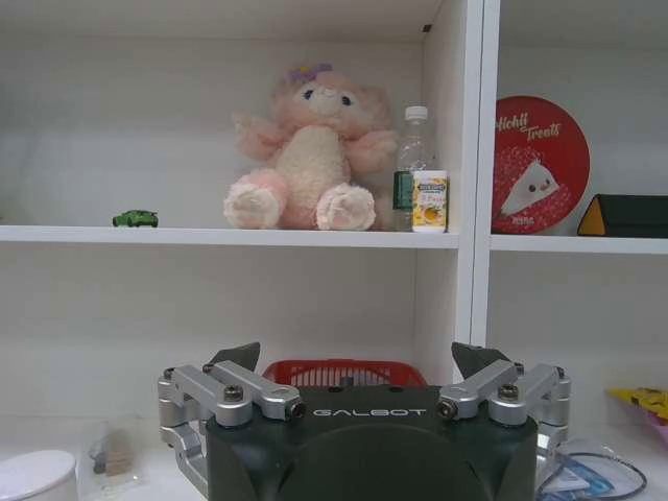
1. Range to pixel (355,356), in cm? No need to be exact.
74 centimetres
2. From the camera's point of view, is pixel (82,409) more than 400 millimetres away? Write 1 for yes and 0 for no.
1
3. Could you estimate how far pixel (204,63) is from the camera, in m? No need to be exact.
0.70 metres
